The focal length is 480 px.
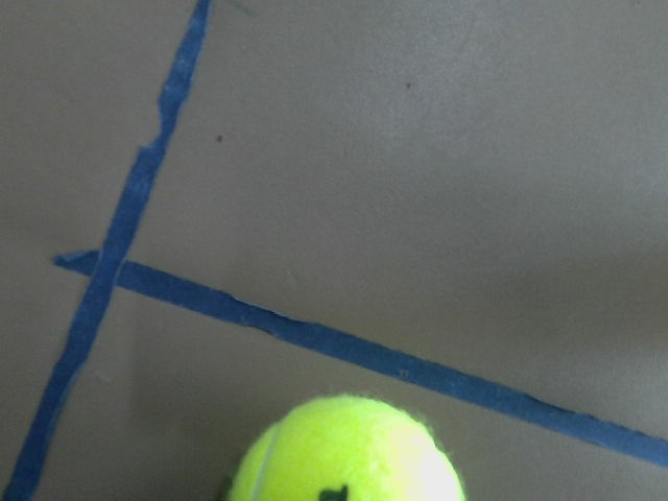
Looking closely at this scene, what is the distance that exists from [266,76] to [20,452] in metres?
0.162

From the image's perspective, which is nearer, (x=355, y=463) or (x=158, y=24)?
(x=355, y=463)

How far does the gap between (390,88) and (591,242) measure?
0.098 m

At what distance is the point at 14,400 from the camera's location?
170 mm

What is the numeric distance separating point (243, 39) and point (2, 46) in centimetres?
8.8

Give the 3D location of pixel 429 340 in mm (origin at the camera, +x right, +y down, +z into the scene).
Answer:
(35, 34, 180)

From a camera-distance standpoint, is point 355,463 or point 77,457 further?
point 77,457

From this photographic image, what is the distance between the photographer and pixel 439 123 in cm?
18.5

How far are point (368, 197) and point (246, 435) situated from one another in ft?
0.321

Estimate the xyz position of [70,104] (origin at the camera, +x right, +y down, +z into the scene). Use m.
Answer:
(-0.097, -0.053, 0.177)

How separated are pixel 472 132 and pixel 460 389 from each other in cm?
9.8

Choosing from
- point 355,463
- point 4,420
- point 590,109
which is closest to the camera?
point 355,463

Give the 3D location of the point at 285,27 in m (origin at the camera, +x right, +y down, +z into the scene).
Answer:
(-0.019, -0.084, 0.184)

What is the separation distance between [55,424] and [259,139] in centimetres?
12.5

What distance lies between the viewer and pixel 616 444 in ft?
0.597

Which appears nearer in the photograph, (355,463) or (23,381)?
(355,463)

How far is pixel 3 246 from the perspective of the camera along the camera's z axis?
0.173 meters

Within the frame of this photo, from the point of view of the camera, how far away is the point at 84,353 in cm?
17.2

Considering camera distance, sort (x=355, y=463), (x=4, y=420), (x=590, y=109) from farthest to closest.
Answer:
(x=590, y=109)
(x=4, y=420)
(x=355, y=463)

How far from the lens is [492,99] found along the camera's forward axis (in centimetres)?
18.7

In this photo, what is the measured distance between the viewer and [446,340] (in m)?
0.181

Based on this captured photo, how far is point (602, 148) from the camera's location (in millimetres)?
189

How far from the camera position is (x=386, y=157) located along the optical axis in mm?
183
